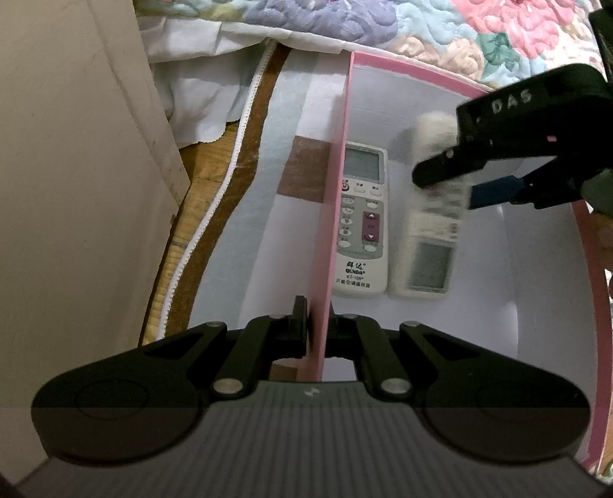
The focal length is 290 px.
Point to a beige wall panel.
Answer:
[76,172]

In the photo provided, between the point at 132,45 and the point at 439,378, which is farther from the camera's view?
the point at 132,45

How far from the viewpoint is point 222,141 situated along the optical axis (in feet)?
0.872

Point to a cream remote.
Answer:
(430, 230)

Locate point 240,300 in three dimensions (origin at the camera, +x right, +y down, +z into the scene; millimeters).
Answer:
(-48, 44, 207)

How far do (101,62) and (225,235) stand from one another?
159 mm

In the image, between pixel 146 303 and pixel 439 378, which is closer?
pixel 439 378

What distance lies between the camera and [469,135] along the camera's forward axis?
0.107m

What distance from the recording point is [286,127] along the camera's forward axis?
0.262m

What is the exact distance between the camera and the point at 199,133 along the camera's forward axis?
0.254 metres

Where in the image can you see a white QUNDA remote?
(362, 221)

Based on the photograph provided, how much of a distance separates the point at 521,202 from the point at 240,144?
9.54 inches

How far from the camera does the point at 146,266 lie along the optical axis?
0.193m

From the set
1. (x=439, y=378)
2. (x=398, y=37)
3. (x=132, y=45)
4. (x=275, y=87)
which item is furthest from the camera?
(x=275, y=87)

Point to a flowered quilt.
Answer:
(382, 22)

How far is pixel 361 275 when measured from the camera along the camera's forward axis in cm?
20.5

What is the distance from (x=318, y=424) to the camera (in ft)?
0.161

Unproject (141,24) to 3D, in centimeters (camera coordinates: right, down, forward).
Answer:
(-10.8, -14.3, 12.8)

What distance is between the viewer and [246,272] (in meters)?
0.216

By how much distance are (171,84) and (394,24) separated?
0.185 meters

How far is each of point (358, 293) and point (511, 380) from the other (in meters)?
0.151
